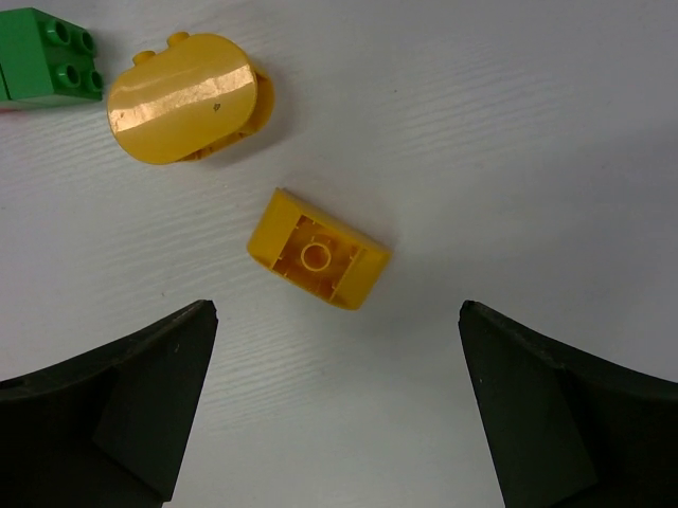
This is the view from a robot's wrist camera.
Q: Is the list [the upturned yellow brick located at (317, 250), the rounded yellow brick located at (185, 96)] already sorted by image x from largest to smallest, with x growing rightward?
A. no
B. yes
A: B
Q: Counting objects from the left edge of the photo, would the upturned yellow brick located at (317, 250) be counted before the rounded yellow brick located at (185, 96)?
A. yes
B. no
A: B
